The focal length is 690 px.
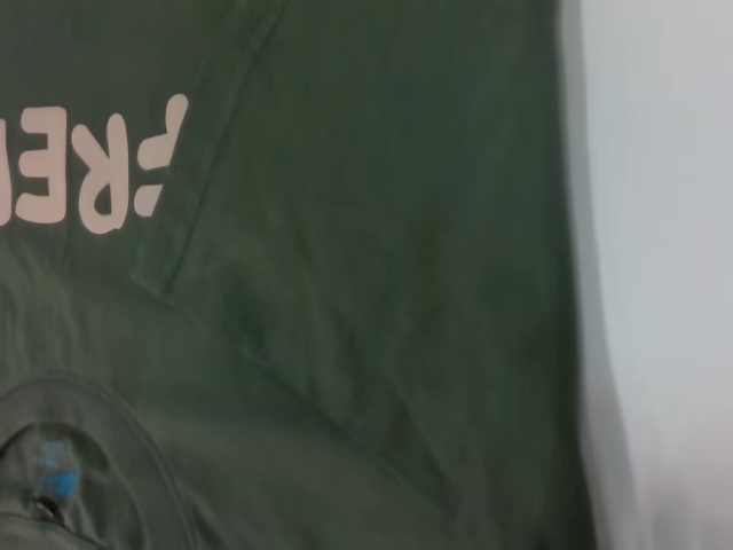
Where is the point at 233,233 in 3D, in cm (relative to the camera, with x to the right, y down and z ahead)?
(-5.5, -1.8, 27.5)

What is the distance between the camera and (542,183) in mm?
213

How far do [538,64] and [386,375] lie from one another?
0.112 m

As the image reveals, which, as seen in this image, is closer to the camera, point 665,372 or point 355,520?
point 665,372

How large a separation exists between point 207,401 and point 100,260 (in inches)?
3.39

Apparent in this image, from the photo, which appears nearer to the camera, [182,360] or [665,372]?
[665,372]

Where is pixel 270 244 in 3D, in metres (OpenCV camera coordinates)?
(-0.039, -0.013, 0.266)

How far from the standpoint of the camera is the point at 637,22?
201 mm

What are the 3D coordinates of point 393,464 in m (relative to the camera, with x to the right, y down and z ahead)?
(0.007, 0.064, 0.240)

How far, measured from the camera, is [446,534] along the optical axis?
0.753 feet

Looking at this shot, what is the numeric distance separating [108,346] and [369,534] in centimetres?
14.7

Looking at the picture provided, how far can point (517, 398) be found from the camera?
216 mm

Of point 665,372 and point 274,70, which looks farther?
point 274,70

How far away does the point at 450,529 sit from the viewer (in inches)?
9.00

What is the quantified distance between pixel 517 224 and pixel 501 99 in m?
0.040

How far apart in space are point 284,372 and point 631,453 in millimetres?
125

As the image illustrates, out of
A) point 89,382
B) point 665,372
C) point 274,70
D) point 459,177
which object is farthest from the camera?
point 89,382

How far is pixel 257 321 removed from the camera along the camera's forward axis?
0.269 m

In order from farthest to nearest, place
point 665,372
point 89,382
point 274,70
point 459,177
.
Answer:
point 89,382
point 274,70
point 459,177
point 665,372

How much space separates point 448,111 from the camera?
22.8cm

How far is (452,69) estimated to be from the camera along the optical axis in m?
0.227

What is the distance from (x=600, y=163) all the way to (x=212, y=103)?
0.155m

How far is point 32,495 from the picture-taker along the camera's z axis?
0.338 meters
